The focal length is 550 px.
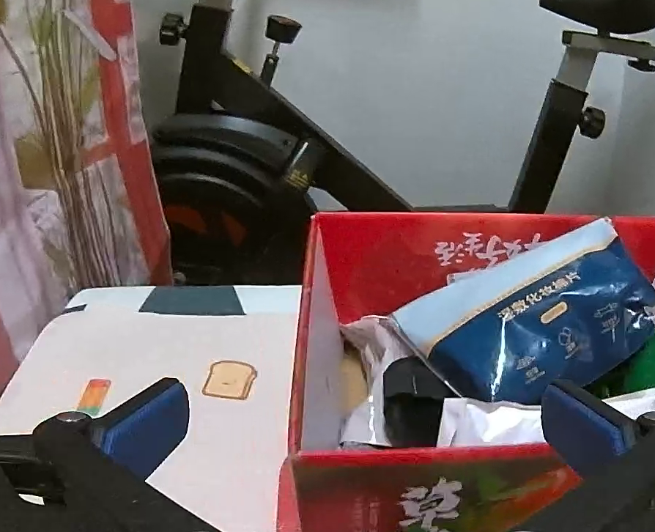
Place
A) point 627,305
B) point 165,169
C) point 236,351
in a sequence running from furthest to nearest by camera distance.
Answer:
point 165,169 → point 236,351 → point 627,305

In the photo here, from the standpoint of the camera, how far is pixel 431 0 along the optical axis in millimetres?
938

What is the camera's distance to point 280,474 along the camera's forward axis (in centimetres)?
33.6

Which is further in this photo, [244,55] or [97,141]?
[244,55]

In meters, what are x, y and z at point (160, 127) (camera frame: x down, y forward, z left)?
(-0.213, 0.804, 0.263)

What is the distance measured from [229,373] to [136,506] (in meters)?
0.362

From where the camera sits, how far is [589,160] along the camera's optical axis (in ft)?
3.514

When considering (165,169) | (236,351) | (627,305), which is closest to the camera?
(627,305)

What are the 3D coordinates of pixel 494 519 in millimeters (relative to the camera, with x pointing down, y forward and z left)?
(116, 221, -74)

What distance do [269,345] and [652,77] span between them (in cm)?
88.2

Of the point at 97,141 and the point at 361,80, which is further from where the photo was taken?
the point at 361,80

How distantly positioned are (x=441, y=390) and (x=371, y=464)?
11.0 cm

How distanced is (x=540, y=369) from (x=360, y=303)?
15.7cm

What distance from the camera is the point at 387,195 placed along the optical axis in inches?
34.10

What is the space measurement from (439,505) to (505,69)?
975 millimetres

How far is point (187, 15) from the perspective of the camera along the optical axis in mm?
936

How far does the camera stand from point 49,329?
1.536 feet

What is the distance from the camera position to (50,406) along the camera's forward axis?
385mm

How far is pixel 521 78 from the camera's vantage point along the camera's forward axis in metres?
1.007

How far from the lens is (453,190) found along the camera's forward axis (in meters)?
1.127

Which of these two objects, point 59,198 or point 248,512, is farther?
point 59,198

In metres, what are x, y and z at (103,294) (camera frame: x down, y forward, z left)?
(0.029, 0.524, 0.228)

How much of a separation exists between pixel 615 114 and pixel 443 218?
0.876 metres
